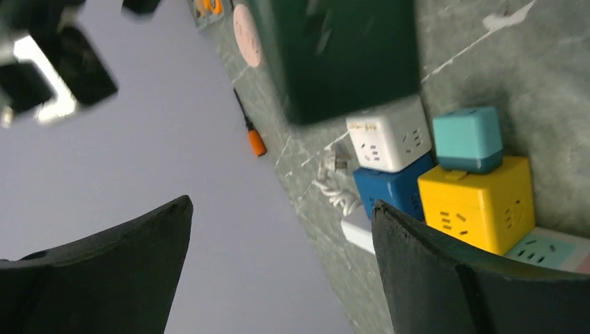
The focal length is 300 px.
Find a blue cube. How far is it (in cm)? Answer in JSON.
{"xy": [465, 129], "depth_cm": 21.7}
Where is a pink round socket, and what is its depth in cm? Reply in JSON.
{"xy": [246, 45], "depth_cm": 52.2}
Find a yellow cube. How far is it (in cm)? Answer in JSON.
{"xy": [478, 207], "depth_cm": 21.2}
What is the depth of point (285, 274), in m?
0.703
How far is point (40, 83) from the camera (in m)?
0.136
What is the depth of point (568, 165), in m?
0.205
